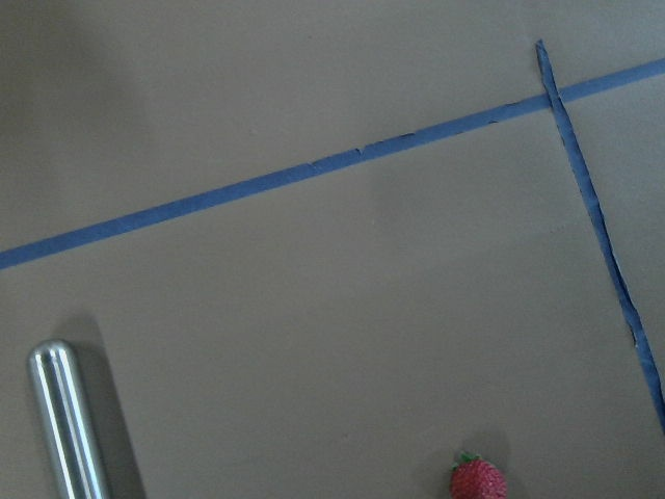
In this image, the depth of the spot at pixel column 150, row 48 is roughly 29 centimeters.
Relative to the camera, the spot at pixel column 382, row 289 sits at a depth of 29 centimeters.
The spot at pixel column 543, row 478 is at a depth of 29 centimeters.
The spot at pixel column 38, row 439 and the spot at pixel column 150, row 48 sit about 23 centimeters from each other.
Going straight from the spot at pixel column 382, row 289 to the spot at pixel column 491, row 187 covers 10 centimeters.
